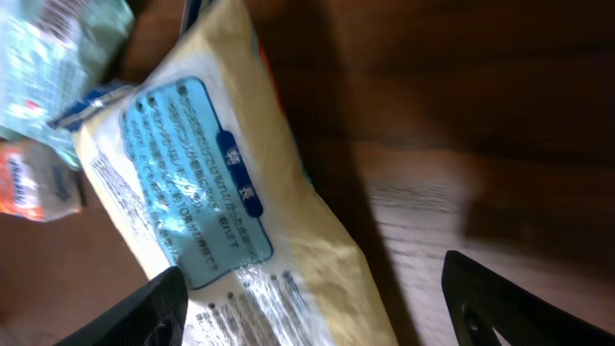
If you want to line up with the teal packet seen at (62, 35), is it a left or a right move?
left

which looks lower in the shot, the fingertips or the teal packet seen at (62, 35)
the fingertips

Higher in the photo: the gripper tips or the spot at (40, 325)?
the gripper tips

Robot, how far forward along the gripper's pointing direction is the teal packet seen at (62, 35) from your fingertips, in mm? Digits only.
75

